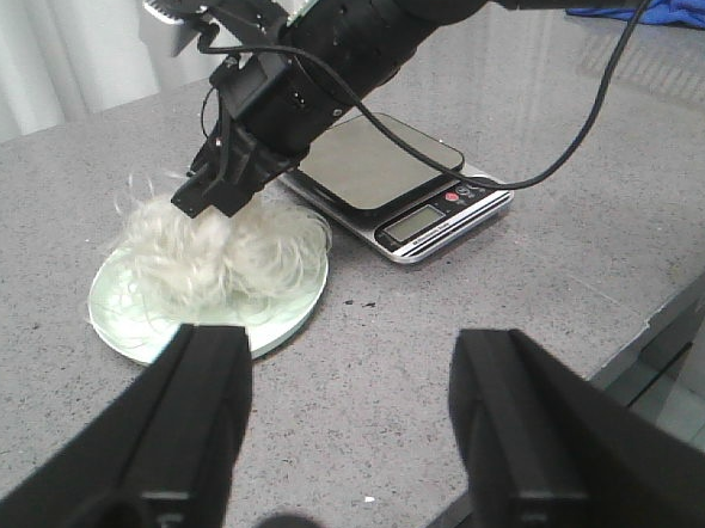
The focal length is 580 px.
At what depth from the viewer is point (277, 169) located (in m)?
0.361

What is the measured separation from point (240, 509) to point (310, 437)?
5.7cm

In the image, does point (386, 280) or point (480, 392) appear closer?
point (480, 392)

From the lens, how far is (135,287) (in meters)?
0.464

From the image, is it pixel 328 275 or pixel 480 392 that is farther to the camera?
pixel 328 275

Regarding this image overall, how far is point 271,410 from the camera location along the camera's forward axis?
389 mm

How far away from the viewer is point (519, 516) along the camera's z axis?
78 millimetres

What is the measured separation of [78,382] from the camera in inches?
16.30

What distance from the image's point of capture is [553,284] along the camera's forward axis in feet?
1.521

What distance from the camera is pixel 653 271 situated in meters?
0.470

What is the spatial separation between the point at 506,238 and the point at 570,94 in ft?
1.001

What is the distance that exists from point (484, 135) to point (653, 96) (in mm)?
228

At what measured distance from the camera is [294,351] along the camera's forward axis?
1.395ft

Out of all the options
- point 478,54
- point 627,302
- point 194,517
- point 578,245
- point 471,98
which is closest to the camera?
point 194,517

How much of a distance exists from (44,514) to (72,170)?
64.1 centimetres

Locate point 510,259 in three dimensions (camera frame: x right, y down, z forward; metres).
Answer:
(0.132, -0.004, 0.489)

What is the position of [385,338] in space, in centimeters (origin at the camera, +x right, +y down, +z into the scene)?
(2.4, 5.4, 43.1)

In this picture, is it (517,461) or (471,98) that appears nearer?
(517,461)

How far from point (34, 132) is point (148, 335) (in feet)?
1.376

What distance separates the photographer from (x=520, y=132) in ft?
2.131

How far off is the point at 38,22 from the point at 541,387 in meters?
0.763

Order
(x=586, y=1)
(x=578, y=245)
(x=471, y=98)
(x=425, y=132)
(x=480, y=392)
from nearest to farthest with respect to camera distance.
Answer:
(x=480, y=392)
(x=586, y=1)
(x=578, y=245)
(x=425, y=132)
(x=471, y=98)

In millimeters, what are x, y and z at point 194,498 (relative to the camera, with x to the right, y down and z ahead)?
(-20, 29, 75)
